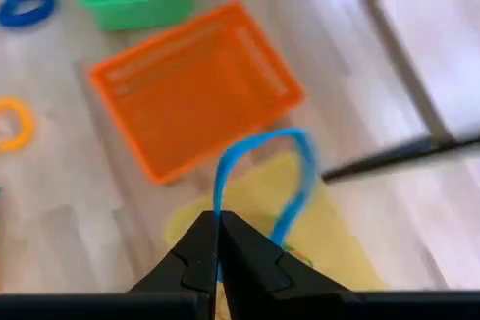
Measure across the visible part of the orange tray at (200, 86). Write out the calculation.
True span ≈ 15.6 cm
Edge pixels: (122, 130), (269, 44)
Apparent span = √((269 − 122)² + (130 − 44)²) = 170 px
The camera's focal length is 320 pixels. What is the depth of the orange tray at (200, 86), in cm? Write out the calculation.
Depth = focal length × true span ÷ apparent span = 320 × 15.6 ÷ 170 = 29.4 cm
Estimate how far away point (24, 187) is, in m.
0.290
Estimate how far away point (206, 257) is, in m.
0.072
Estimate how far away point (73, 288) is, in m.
0.278
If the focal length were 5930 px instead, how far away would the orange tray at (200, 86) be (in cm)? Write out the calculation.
Depth = focal length × true span ÷ apparent span = 5930 × 15.6 ÷ 170 = 544.2 cm
